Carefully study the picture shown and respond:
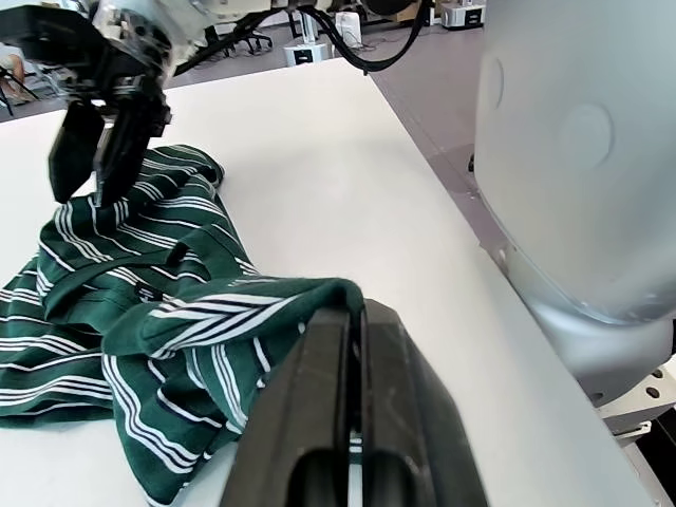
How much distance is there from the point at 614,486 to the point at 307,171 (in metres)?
0.332

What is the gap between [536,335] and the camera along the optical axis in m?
0.188

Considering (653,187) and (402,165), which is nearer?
(653,187)

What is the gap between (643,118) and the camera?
85 millimetres

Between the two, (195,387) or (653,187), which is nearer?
(653,187)

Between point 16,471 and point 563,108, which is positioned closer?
point 563,108

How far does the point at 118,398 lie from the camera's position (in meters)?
0.154

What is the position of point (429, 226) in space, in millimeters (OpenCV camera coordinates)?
(68, -40, 262)

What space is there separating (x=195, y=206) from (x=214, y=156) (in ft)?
0.454

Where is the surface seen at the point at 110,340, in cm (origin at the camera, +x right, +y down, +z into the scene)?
(-11.6, 3.2, 15.7)

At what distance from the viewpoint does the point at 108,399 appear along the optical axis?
0.585 feet

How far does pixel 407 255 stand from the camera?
0.243 meters

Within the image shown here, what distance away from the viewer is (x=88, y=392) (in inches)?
7.05

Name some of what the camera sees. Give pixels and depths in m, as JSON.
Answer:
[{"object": "shirt", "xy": [128, 275], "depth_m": 0.224}]

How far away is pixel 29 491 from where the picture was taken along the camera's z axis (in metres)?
0.158

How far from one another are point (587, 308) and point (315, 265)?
0.169m

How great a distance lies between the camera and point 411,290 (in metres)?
0.220
